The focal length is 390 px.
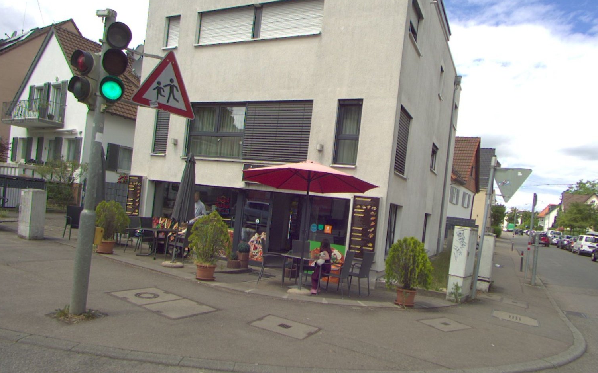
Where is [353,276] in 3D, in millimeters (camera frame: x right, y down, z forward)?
(1182, 1872, 8345)

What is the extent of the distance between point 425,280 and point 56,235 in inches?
422

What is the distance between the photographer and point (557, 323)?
6.99 m

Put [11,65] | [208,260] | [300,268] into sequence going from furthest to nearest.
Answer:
[11,65] → [300,268] → [208,260]

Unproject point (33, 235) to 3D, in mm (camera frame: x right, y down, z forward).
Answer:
(-6297, 1147, 9648)

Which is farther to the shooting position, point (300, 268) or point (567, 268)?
point (567, 268)

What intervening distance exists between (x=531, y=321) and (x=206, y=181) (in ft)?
29.9

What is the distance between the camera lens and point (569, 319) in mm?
7889

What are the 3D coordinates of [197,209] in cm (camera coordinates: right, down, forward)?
(-282, 64, 1112)

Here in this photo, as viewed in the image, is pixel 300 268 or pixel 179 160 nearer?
pixel 300 268

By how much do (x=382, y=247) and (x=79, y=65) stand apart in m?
7.05

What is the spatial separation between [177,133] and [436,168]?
9.61 m

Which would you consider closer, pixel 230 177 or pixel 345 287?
pixel 345 287

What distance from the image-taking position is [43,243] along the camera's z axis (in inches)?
370

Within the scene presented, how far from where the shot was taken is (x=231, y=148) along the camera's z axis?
12305 millimetres

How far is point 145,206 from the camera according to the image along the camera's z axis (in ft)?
43.4

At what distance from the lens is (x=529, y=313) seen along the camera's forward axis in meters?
7.69

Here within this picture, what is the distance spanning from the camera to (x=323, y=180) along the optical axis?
8676mm

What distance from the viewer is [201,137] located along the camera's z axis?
1293 cm

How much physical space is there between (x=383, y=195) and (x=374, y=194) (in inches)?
10.1

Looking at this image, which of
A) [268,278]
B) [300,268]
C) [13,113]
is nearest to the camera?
[300,268]

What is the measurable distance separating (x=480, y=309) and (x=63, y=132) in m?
20.9

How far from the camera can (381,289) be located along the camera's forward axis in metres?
9.21
